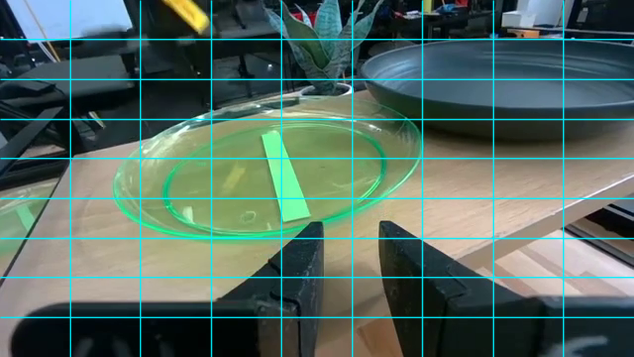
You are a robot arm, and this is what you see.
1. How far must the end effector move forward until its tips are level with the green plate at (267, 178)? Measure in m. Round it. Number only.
0.07
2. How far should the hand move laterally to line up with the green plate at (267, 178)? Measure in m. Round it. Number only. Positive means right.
-0.04
